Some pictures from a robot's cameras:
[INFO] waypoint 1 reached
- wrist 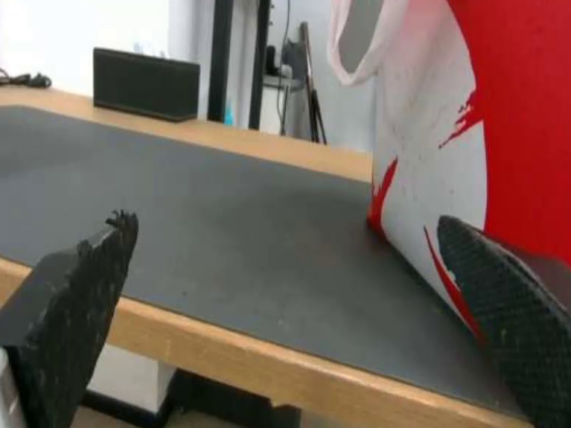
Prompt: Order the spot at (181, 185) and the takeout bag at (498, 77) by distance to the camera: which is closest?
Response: the takeout bag at (498, 77)

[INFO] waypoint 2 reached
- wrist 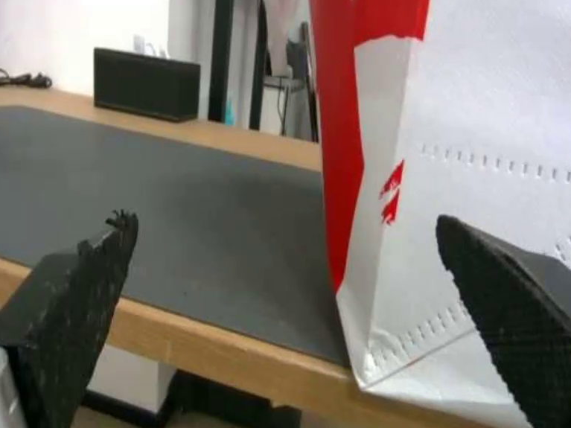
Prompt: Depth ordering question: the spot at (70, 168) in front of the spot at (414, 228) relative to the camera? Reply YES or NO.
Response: NO

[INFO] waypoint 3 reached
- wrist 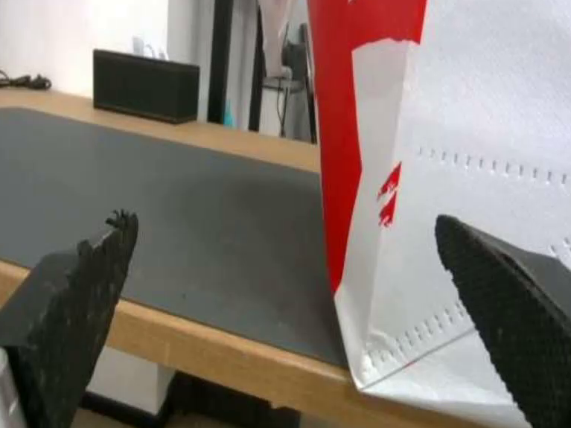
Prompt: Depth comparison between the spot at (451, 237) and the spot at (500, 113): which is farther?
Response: the spot at (500, 113)

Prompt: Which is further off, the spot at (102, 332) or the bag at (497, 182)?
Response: the bag at (497, 182)

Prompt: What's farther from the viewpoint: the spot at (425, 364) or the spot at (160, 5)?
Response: the spot at (160, 5)

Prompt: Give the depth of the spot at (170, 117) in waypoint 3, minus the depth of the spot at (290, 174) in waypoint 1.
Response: 21.9 cm

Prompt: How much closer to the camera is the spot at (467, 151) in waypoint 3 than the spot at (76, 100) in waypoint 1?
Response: 63.1 cm

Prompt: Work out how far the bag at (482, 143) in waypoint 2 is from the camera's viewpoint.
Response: 17.3 cm

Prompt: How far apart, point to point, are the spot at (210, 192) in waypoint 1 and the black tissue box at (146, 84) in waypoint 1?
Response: 43.3 cm

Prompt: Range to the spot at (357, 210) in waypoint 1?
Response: 46.3 cm

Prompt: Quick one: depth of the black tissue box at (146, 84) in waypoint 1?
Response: 75.7 cm

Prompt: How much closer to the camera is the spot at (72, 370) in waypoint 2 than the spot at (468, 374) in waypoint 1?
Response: 15.3 cm

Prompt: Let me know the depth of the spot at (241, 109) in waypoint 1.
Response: 147.9 cm

